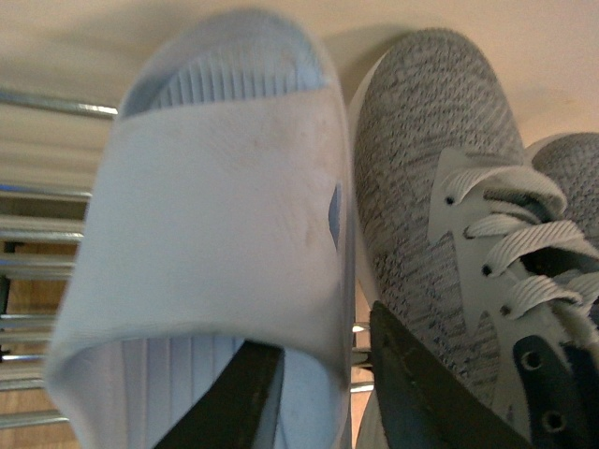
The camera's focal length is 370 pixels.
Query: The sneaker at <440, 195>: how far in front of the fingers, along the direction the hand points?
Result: 4.6 cm
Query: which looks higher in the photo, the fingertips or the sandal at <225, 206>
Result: the sandal at <225, 206>
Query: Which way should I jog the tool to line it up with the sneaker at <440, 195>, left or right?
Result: right
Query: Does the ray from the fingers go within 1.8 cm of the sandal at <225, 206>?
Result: no
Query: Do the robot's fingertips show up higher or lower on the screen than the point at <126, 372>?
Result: higher
